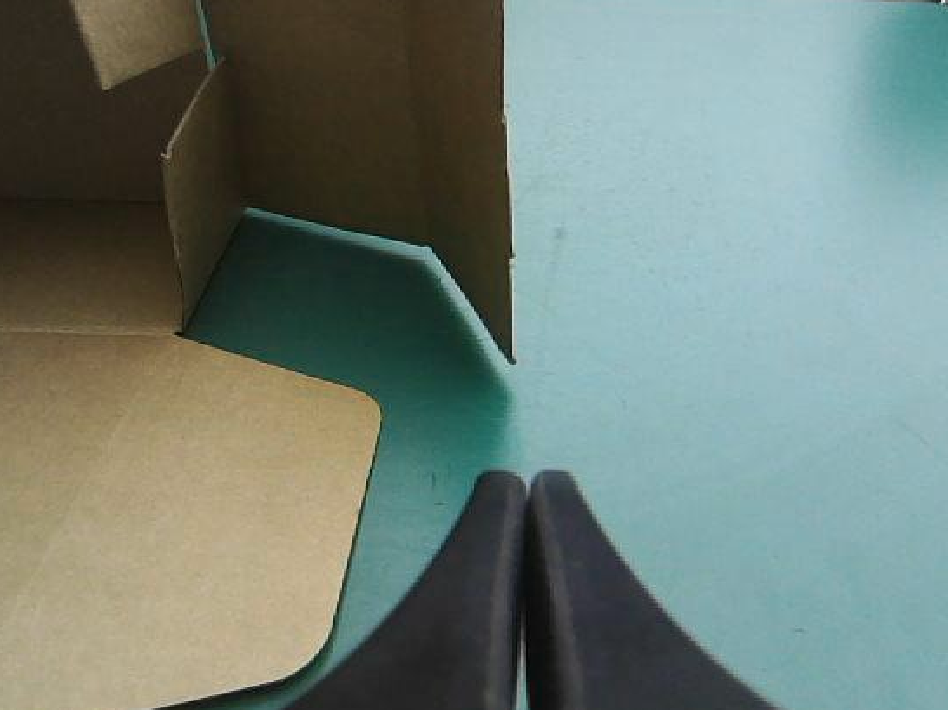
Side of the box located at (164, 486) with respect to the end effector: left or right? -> Left.
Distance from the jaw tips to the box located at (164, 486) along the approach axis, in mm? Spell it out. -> One hundred sixty-four millimetres.
